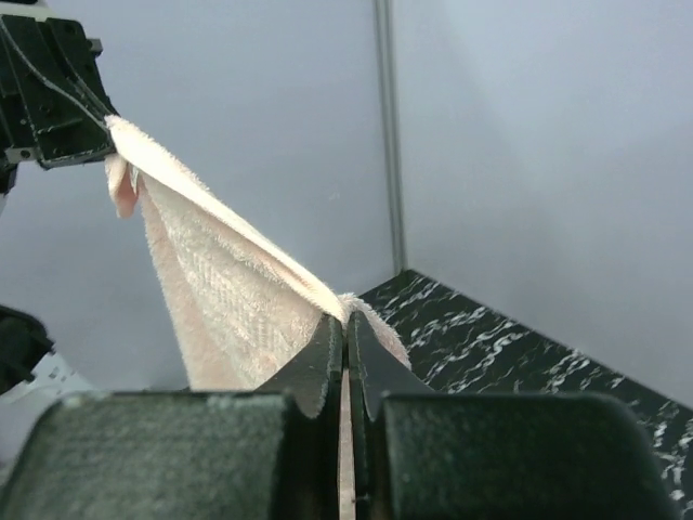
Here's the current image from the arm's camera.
Question: Is the gap between the camera and the spot at pixel (597, 270) smaller than 500 mm?
Answer: no

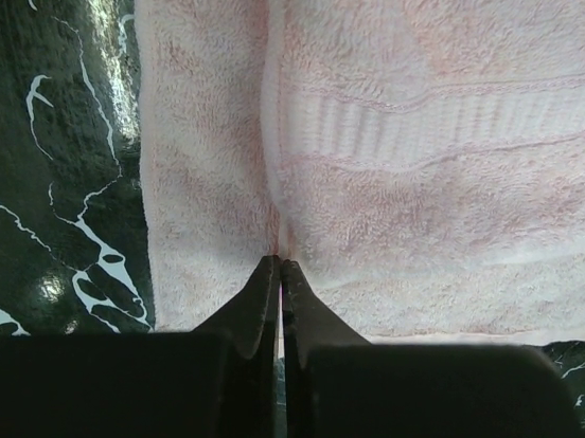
Question: Is the gap between the camera and the spot at pixel (121, 90) smaller than 280 mm?
Answer: yes

